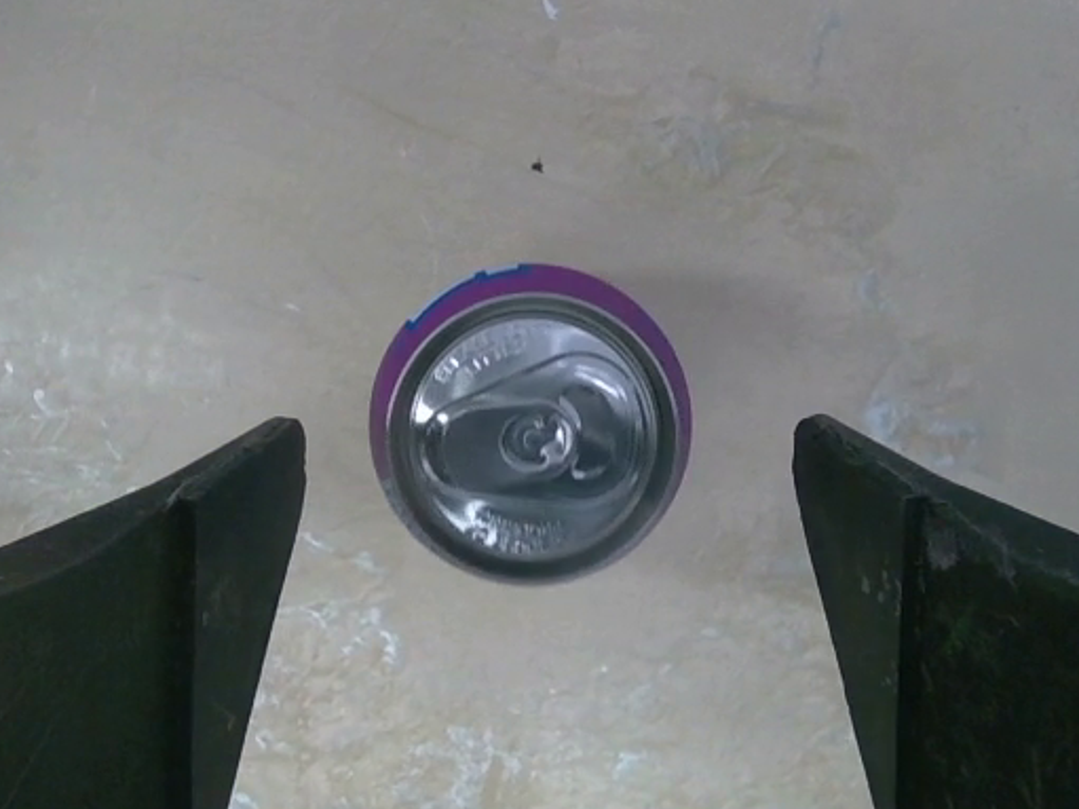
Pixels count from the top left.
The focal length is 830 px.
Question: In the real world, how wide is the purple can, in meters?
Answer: about 0.061 m

